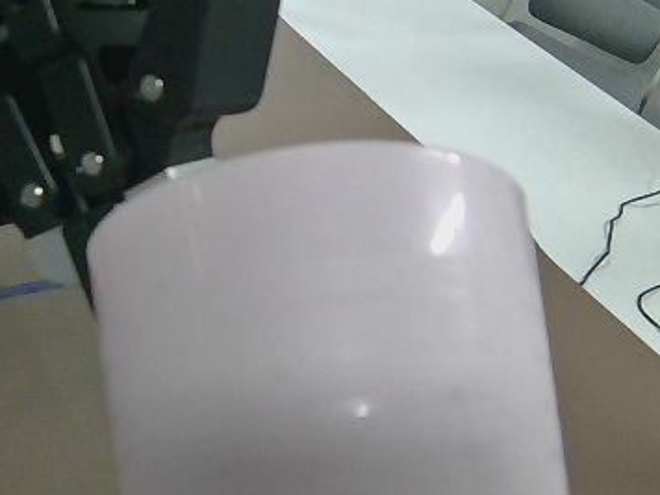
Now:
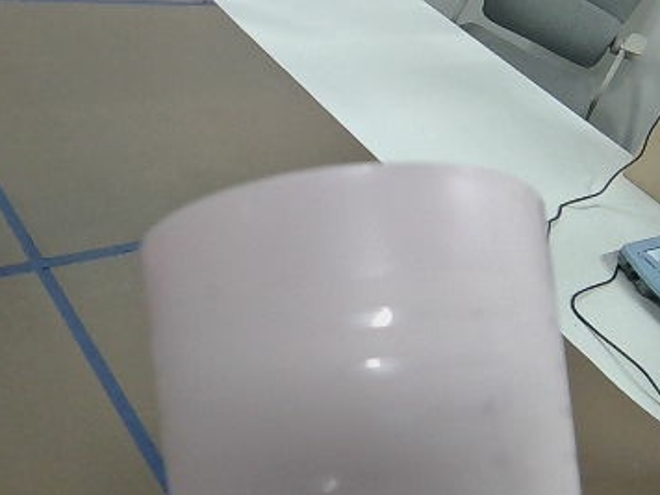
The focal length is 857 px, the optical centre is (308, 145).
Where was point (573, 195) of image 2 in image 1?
[634, 193]
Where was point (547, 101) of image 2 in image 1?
[602, 98]
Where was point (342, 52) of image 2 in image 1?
[394, 54]
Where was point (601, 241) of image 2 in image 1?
out of view
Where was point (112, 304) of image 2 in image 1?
hidden
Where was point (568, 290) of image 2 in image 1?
[632, 289]
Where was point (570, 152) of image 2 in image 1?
[628, 150]
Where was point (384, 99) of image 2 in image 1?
[439, 100]
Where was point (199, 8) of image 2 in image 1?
hidden
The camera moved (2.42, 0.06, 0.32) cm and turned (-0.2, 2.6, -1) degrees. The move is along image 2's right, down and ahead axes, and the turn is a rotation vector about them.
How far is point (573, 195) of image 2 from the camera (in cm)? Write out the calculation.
Match in image 1: (634, 193)
Lens distortion: small
Corrected for the turn = (634, 193) rotated by (0.2, -2.6, 1) degrees = (589, 195)
Parallax in x = 589 − 573 = 16 px
Pixels from centre = 589 − 308 = 281 px
Depth = (focal length × move right − pixels from centre × move ahead) / parallax = (857 × 2.42 − 281 × 0.32) / 16 = (2073.94 − 89.92) / 16 = 1984.02 / 16 = 124.0 cm
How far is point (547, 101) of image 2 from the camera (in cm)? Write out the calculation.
Match in image 1: (602, 98)
Lens distortion: small
Corrected for the turn = (602, 98) rotated by (0.2, -2.6, 1) degrees = (560, 100)
Parallax in x = 560 − 547 = 13 px
Pixels from centre = 560 − 308 = 252 px
Depth = (focal length × move right − pixels from centre × move ahead) / parallax = (857 × 2.42 − 252 × 0.32) / 13 = (2073.94 − 80.64) / 13 = 1993.3 / 13 = 153.3 cm
